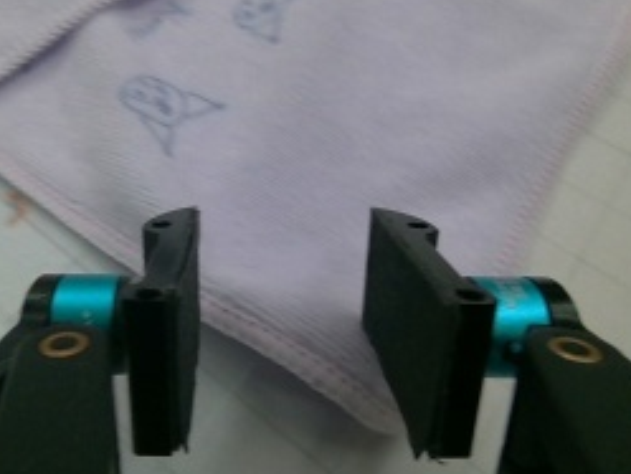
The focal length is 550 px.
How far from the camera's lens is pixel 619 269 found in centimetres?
14.5

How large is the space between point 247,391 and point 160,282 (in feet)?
0.170

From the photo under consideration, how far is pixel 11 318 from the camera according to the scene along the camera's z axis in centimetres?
11.7

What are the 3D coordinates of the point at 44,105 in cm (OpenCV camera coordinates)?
(-7.9, -3.8, 14.9)

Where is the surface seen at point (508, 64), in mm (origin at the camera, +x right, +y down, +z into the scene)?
(58, -53, 177)

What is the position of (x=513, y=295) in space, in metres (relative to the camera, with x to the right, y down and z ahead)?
(0.028, 0.008, 0.085)

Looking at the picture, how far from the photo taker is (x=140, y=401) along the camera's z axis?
73 mm

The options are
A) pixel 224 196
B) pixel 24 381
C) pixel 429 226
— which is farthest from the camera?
pixel 224 196

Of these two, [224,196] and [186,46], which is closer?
[224,196]

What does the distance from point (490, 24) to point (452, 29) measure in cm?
1.3

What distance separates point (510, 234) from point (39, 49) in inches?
5.76

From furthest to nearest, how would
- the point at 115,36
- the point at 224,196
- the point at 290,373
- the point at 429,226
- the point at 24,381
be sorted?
the point at 115,36, the point at 224,196, the point at 290,373, the point at 429,226, the point at 24,381

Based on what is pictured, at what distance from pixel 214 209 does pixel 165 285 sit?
6.7 cm

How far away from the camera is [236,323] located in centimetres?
12.3

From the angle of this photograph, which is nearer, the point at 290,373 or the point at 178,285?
the point at 178,285

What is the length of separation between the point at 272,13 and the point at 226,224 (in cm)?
8.2

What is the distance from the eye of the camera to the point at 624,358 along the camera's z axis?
7.3 cm

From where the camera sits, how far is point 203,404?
0.374 ft

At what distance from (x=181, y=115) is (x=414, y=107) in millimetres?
67

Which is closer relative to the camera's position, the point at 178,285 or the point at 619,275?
the point at 178,285

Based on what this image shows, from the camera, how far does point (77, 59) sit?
0.522 ft

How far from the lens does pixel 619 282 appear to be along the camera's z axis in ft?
0.469

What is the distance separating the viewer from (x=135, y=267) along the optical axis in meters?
0.119
